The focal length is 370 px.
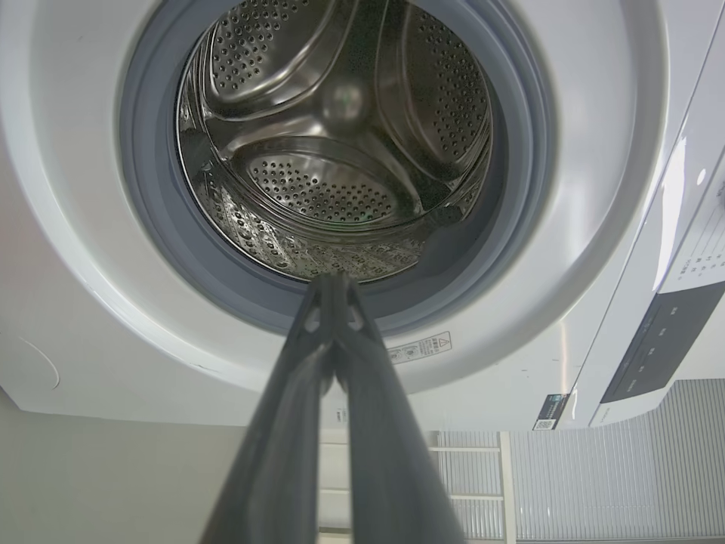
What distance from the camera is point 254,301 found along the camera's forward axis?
379 millimetres

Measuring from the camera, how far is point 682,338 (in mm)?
385

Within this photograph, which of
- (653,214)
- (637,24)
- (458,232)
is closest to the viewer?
(637,24)

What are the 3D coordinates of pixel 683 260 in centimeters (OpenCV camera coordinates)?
(27.2, -1.0, 32.3)

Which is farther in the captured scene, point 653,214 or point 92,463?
point 92,463

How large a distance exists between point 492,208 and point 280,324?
23.1 centimetres

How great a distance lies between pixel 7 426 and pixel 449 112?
804mm

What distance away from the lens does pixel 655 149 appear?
265 mm

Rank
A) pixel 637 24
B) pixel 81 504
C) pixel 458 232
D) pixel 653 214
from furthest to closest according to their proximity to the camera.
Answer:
pixel 81 504 → pixel 458 232 → pixel 653 214 → pixel 637 24

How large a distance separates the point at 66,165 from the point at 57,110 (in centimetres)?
4.5

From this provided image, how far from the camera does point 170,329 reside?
0.392m

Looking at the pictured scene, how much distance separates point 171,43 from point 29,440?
2.006 ft

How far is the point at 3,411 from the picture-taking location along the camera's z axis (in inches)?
18.85

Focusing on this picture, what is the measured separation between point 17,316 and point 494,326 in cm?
49.9

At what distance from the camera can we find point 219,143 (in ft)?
2.142

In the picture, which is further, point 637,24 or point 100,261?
point 100,261

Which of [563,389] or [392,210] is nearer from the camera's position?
[563,389]

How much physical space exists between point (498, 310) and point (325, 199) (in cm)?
43.7

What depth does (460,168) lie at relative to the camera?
0.651 m

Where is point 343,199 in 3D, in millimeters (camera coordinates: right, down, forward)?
(-38, -138, 716)

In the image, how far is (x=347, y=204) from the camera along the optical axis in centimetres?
72.3

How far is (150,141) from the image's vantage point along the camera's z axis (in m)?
0.286

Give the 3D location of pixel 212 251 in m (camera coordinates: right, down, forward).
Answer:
(-0.156, -0.020, 0.379)
